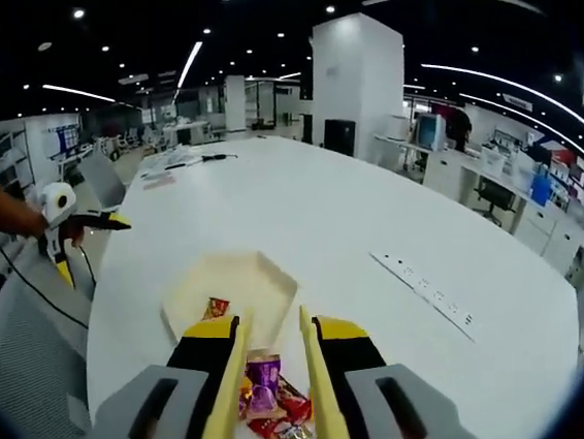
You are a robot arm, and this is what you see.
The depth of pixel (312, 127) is 341 centimeters.
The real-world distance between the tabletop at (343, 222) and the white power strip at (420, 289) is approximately 27 centimeters.
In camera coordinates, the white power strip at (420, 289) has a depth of 35 centimeters.
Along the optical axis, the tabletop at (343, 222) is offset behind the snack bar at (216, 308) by 27 centimeters.
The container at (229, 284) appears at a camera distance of 36 centimeters.
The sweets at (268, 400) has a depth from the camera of 17 centimeters.
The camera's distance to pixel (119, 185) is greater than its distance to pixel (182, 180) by 42 centimeters.
